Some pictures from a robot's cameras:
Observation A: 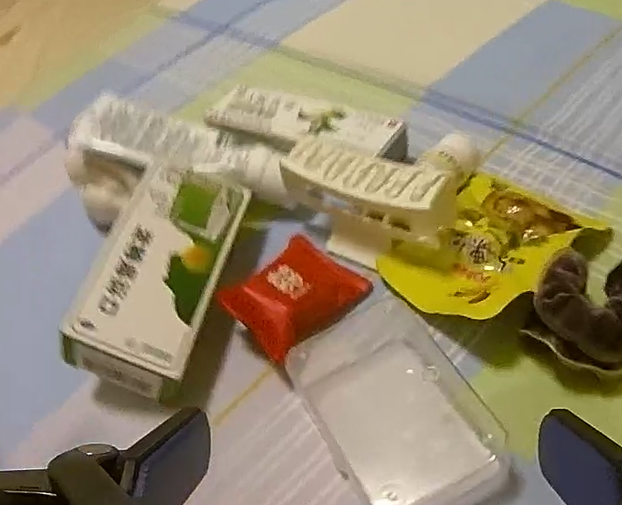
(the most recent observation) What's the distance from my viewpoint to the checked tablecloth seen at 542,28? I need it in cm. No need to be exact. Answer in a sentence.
The checked tablecloth seen at 542,28 lies at roughly 43cm from the camera.

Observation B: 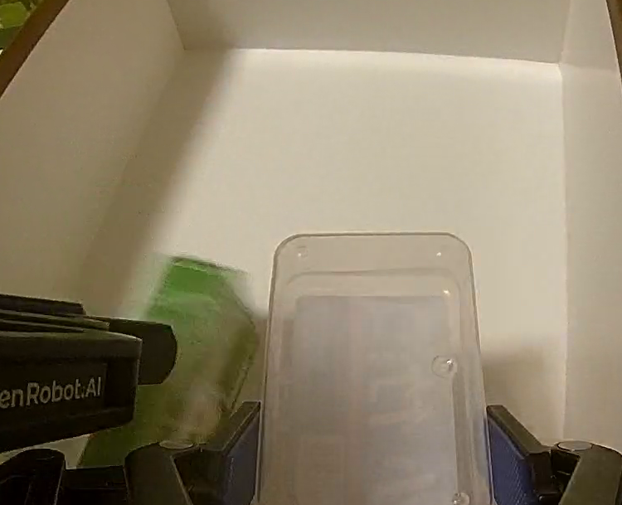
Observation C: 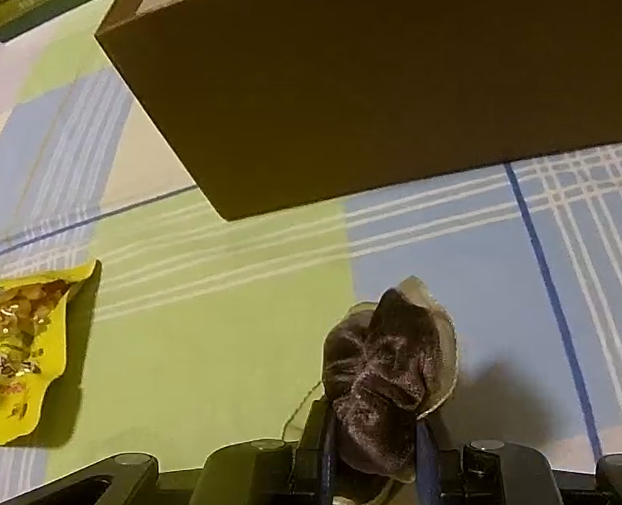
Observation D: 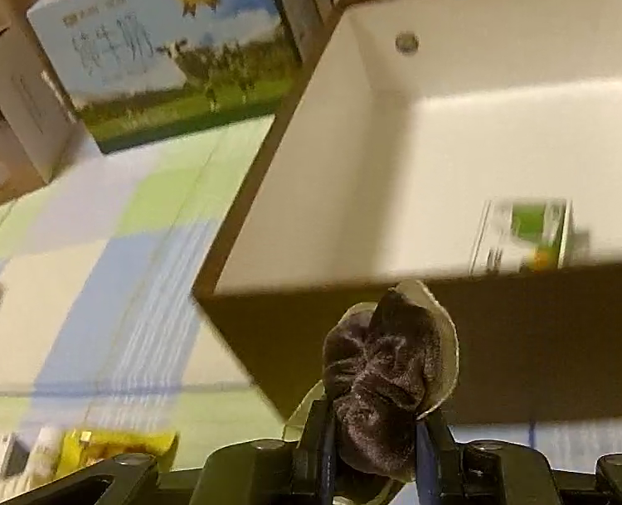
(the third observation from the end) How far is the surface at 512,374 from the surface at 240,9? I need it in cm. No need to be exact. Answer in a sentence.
Taking depth into account, the surface at 512,374 and the surface at 240,9 are 26cm apart.

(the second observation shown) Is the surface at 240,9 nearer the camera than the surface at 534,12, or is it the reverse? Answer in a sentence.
The surface at 240,9 and the surface at 534,12 differ in depth, and the closer of them is the surface at 534,12.

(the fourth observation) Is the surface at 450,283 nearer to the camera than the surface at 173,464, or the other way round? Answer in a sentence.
When the surface at 173,464 and the surface at 450,283 are compared by distance to the camera, the closer is the surface at 450,283.

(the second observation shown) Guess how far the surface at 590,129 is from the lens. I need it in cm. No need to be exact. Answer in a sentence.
The camera sees the surface at 590,129 at a depth of 24cm.

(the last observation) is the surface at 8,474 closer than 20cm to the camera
no

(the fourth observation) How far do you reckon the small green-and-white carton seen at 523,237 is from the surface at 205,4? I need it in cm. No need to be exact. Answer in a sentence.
As the crow flies, the small green-and-white carton seen at 523,237 to the surface at 205,4 is 39cm.

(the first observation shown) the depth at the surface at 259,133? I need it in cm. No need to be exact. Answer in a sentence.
In camera coordinates, the surface at 259,133 has a depth of 37cm.

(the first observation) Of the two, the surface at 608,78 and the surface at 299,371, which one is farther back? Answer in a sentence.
Comparing the surface at 299,371 and the surface at 608,78, the more distant object is the surface at 608,78.

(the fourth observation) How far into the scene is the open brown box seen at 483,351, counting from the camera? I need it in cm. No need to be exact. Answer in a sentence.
Relative to the camera, the open brown box seen at 483,351 sits at a depth of 26cm.

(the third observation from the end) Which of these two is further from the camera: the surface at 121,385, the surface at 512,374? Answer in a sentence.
Of the surface at 121,385 and the surface at 512,374, the more remote from the camera is the surface at 512,374.

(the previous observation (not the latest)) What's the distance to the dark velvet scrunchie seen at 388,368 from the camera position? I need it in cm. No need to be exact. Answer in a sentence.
The dark velvet scrunchie seen at 388,368 lies at roughly 13cm from the camera.

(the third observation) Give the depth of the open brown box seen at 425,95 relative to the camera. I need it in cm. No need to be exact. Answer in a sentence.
Along the camera's viewing axis, the open brown box seen at 425,95 is 24cm out.

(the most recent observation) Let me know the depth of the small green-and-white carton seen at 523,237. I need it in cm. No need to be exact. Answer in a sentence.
The small green-and-white carton seen at 523,237 has a depth from the camera of 35cm.

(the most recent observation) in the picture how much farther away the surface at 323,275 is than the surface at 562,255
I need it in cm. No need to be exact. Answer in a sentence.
From the camera, the surface at 323,275 is more distant than the surface at 562,255 by 8cm.

